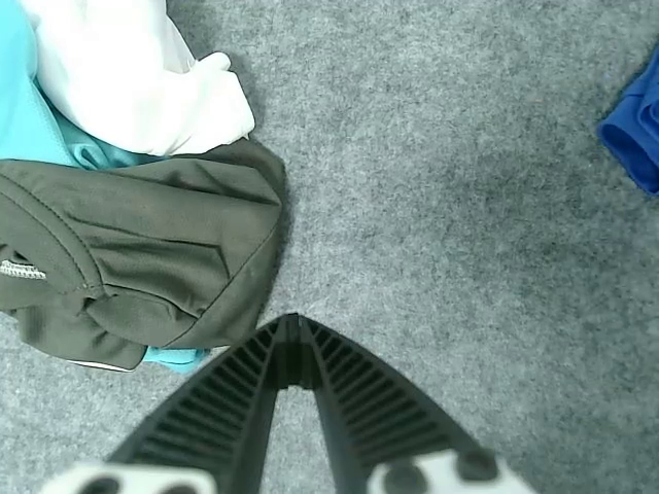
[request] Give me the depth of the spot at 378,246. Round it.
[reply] The camera sees the spot at 378,246 at a depth of 24 centimeters.
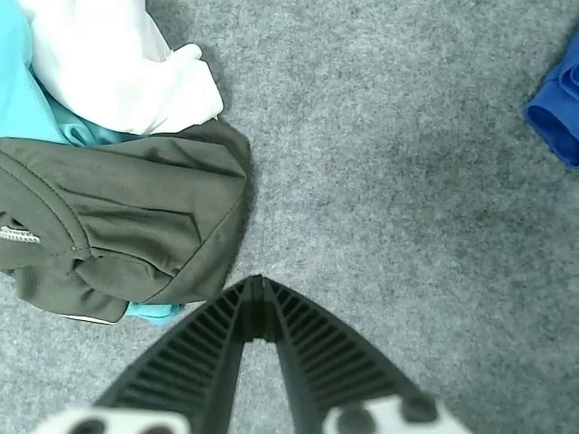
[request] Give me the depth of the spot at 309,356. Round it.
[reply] The camera sees the spot at 309,356 at a depth of 9 centimeters.
